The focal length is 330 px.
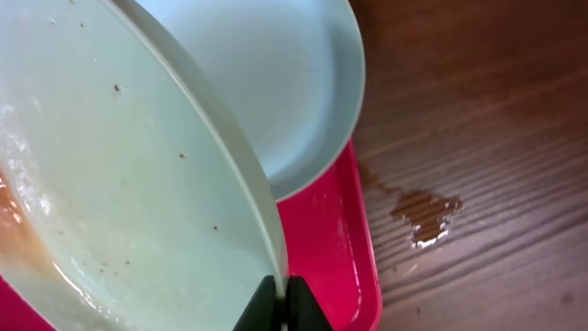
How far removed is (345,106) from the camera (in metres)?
0.240

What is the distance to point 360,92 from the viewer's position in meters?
0.232

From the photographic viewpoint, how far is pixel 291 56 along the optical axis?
0.243m

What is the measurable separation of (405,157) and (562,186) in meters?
0.159

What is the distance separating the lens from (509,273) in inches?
12.19

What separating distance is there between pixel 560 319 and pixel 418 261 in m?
0.167

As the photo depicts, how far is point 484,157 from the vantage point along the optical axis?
0.292 m

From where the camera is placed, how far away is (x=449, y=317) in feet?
0.997

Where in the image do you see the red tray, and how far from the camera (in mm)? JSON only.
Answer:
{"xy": [338, 254], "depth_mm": 279}

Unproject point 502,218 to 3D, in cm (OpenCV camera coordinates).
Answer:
(19.0, 4.8, 30.2)

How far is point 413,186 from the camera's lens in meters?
0.284

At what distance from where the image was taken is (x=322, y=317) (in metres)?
0.067

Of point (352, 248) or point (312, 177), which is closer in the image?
point (312, 177)

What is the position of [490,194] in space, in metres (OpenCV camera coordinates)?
(0.176, 0.026, 0.297)

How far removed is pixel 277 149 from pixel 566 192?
0.274 meters

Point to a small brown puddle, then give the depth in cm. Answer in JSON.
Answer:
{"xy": [422, 212], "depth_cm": 28.8}

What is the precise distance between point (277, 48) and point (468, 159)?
189 mm

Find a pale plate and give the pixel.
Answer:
(95, 182)

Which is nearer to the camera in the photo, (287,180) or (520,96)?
(287,180)
